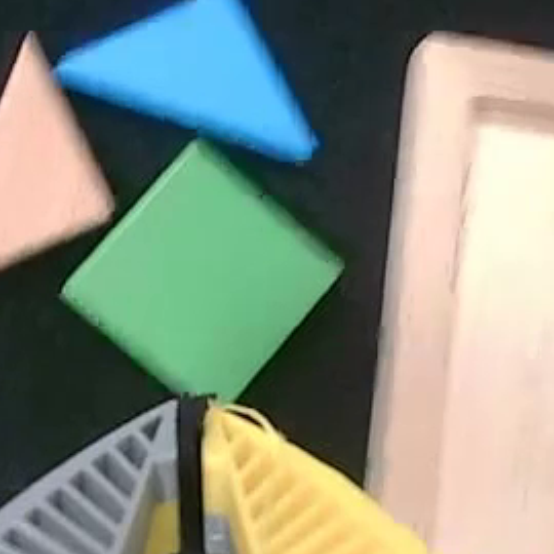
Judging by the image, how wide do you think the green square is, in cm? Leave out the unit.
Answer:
3.5
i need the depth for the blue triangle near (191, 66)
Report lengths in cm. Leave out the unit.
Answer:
16.3
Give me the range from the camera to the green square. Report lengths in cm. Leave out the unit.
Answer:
16.0
